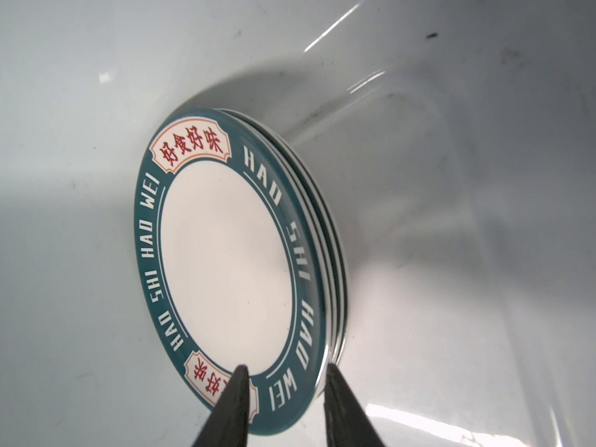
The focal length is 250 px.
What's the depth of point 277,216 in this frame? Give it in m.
roughly 0.114 m
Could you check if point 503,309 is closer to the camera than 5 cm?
no
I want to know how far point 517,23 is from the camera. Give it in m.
roughly 0.083 m
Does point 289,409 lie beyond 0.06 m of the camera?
yes
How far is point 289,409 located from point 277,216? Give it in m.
roughly 0.090 m
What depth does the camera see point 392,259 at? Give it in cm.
roughly 11.5 cm
